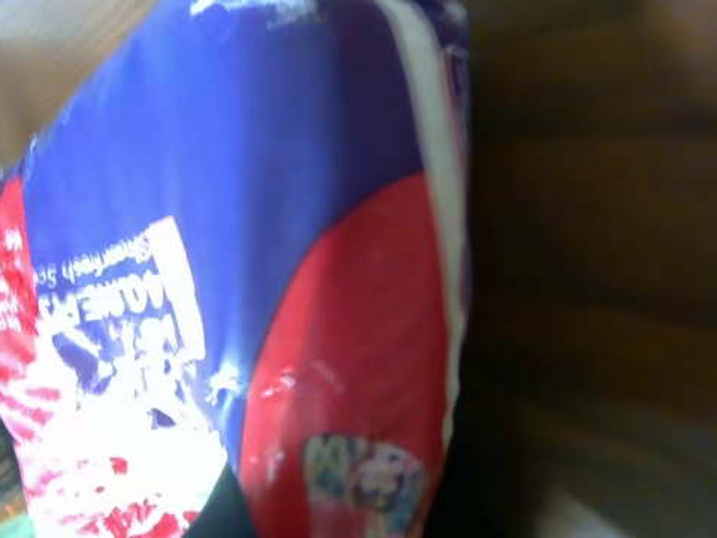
[request] What's the range from the camera to pixel column 289, row 487? Reply in plain English.
[reply] Around 63 mm.
[request] Find the depth of pixel column 477, row 38. Reply in plain English.
[reply] I'd estimate 80 mm.
[request] For this image, is the camera closer to pixel column 528, row 443 or not, when compared with pixel column 669, row 227? Reply YES or NO.
[reply] NO
[request] Find the real distance, not the image one, between pixel column 669, row 227 and pixel column 542, row 262. Reply in plain English.
[reply] It comes to 18 mm.
[request] Is pixel column 542, row 262 more distant from the camera than 50 mm? Reply YES or NO.
[reply] YES
[request] Distance, pixel column 289, row 487 to pixel column 528, row 443? Reply in plain English.
[reply] roughly 48 mm
[request] What's the distance from my viewpoint to pixel column 541, row 487? Reply in plain English.
[reply] The depth is 90 mm.
